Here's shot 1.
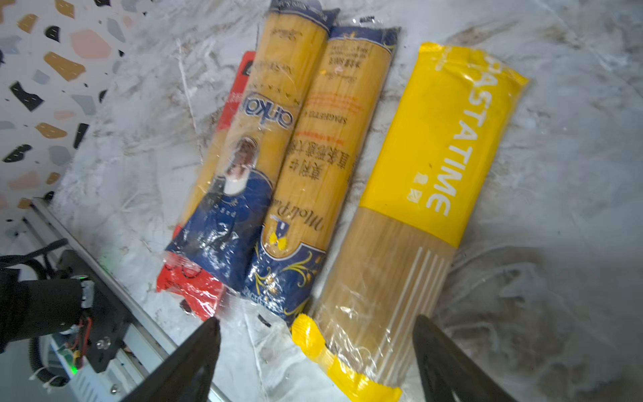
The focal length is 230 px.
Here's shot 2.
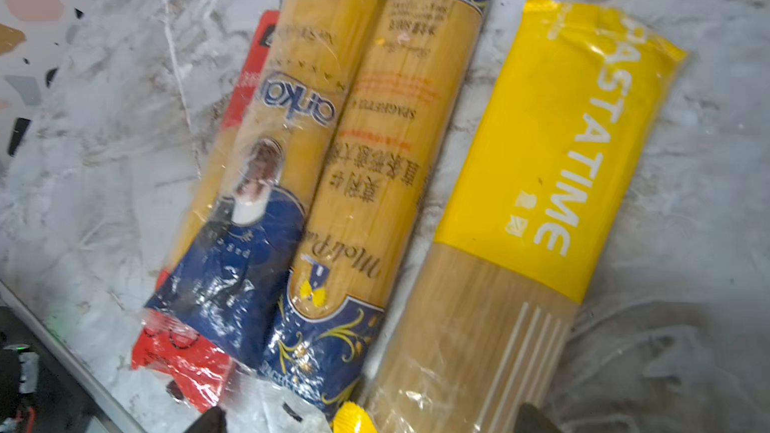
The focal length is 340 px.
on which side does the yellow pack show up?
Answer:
right
